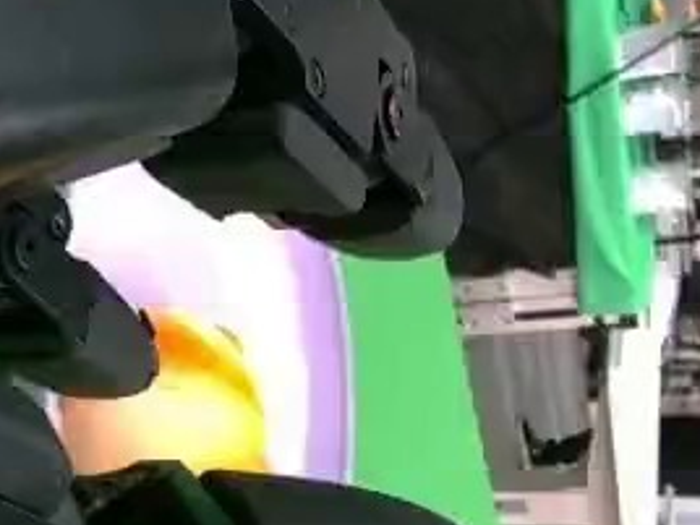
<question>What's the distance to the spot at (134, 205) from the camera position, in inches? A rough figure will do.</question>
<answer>Approx. 12 in</answer>
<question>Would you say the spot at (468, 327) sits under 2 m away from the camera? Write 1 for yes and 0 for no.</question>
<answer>1</answer>
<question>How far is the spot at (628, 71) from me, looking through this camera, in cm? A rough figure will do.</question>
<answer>Approx. 107 cm</answer>
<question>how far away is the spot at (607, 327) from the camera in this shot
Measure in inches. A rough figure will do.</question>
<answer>Approx. 51 in</answer>
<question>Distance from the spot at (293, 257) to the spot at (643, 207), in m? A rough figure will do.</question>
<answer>Approx. 0.83 m</answer>
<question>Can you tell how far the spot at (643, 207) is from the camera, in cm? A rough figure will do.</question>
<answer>Approx. 115 cm</answer>
